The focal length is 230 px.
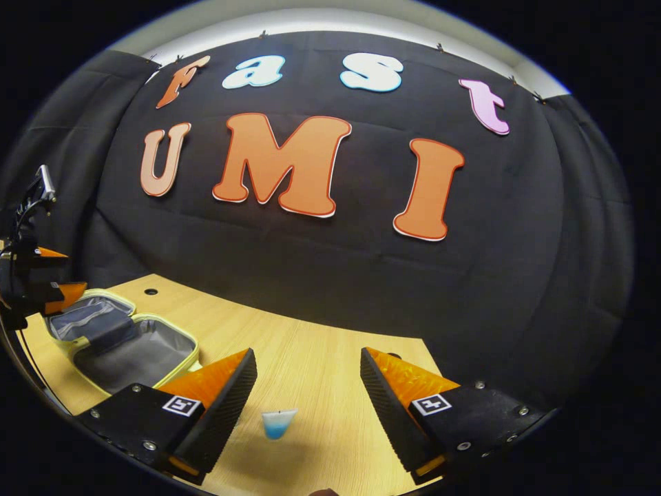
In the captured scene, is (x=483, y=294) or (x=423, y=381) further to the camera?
(x=483, y=294)

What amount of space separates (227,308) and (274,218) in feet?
1.204

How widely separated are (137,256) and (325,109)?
0.940 m

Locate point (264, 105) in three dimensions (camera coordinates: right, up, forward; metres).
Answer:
(-0.182, 0.486, 0.517)

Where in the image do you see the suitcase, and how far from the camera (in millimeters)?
(138, 351), 304 millimeters

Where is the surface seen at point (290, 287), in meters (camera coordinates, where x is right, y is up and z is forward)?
(-0.116, -0.133, 0.645)

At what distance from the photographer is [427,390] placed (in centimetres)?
8.2

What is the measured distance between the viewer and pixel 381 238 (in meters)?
0.571

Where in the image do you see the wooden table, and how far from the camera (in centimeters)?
(304,351), 52.6 centimeters

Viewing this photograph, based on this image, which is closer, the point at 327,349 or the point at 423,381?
the point at 423,381

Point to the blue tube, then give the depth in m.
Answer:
[279,422], 0.225 m

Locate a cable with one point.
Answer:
(24, 346)

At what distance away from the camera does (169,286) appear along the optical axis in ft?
2.169

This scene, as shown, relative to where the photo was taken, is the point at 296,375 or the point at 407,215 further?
the point at 407,215

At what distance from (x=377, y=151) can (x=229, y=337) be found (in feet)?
2.204

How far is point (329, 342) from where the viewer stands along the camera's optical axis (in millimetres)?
593

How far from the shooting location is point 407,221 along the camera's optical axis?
55.3 centimetres

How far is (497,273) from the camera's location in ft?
1.835

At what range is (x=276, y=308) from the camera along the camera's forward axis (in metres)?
0.680

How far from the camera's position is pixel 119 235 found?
0.652 m

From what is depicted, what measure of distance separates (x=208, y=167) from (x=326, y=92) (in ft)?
1.417
